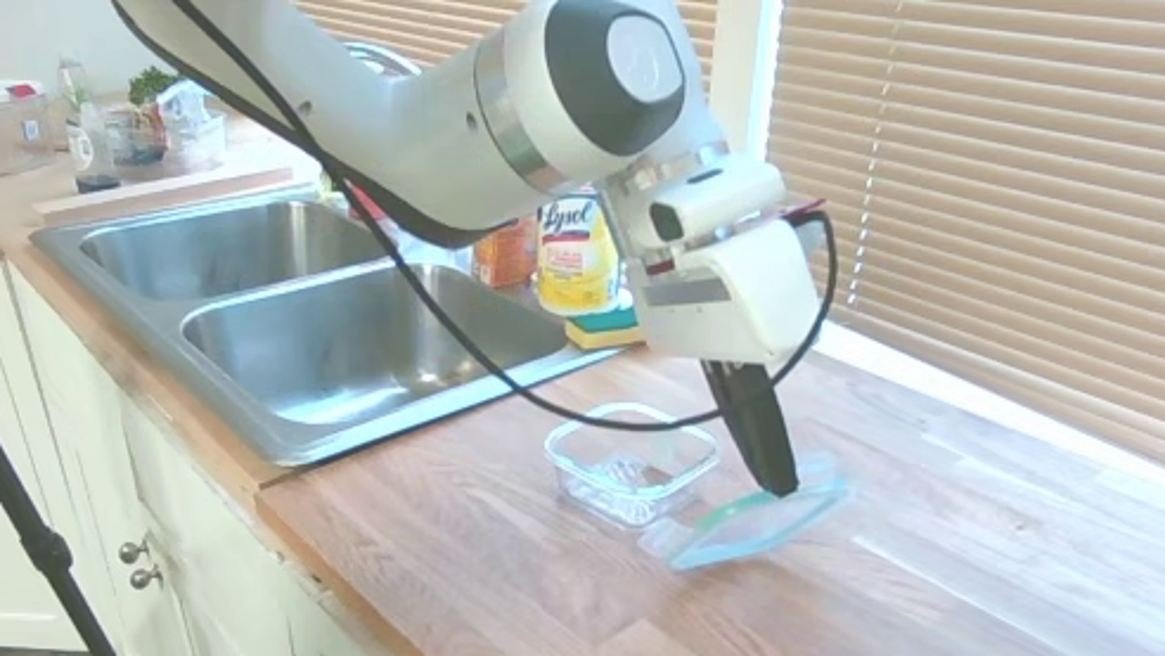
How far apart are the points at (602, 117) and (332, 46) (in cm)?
14.6
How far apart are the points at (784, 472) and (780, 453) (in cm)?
1.4
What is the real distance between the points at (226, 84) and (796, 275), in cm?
30.3
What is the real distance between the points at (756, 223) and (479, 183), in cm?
15.4
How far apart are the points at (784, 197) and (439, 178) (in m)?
0.19
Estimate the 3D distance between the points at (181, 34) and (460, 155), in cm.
15.4
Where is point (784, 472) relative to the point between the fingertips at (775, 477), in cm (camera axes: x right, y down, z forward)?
0.4, -0.4, -0.9
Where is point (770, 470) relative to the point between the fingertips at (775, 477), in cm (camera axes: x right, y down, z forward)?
-0.6, -0.5, -1.3
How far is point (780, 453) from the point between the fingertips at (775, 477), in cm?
2.2
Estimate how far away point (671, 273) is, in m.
0.58
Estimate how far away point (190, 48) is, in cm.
40.3
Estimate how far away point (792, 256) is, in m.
0.51
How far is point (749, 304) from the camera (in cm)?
50.6
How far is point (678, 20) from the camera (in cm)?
54.6
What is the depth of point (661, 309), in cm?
64.2
